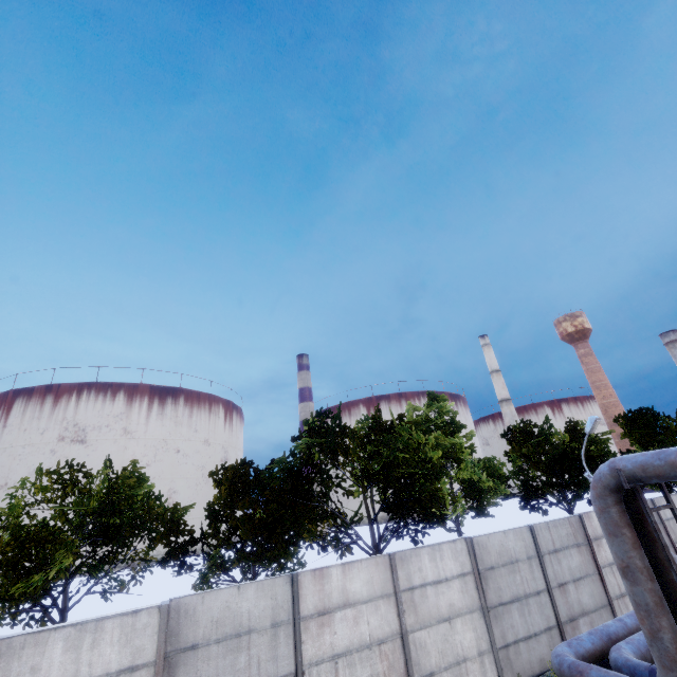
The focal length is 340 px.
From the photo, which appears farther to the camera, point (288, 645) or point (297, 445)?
point (297, 445)

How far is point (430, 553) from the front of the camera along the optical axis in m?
10.2

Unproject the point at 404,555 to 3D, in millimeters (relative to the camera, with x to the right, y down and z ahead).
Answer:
(1923, 6322, 9844)

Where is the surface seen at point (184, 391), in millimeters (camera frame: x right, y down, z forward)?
(-32198, 11175, 70812)

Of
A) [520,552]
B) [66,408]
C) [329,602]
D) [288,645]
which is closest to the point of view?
[288,645]

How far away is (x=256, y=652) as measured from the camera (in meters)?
7.52

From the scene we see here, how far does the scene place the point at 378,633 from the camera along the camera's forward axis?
8.68 metres

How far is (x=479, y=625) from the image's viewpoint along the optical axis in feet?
32.3

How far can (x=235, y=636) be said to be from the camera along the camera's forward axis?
7492 mm

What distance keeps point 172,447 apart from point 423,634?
66.6 meters

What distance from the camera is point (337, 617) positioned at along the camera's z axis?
8.47m

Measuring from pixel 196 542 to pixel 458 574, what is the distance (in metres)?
8.41

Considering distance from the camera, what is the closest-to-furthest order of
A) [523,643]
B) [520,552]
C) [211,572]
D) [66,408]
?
[523,643] < [520,552] < [211,572] < [66,408]

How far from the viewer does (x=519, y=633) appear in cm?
1020

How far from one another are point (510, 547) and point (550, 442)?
42.7 feet

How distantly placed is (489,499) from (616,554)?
1255cm

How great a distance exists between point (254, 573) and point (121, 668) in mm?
6227

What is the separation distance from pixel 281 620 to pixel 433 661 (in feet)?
14.3

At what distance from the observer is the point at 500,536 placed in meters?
11.3

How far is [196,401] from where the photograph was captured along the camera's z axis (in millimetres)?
72312

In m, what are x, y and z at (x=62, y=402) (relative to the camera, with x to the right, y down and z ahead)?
(-49.15, 11.41, 60.38)

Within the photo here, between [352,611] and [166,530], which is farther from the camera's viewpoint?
[166,530]

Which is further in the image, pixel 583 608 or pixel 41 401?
pixel 41 401
